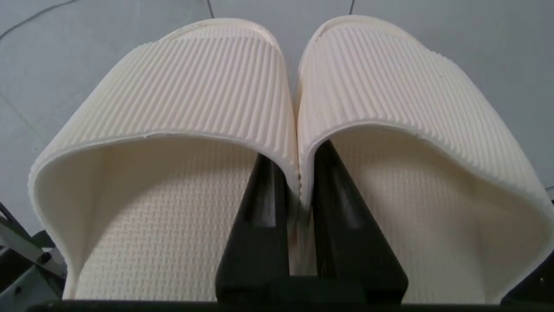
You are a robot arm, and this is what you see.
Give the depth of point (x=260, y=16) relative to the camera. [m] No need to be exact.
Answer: about 0.47 m
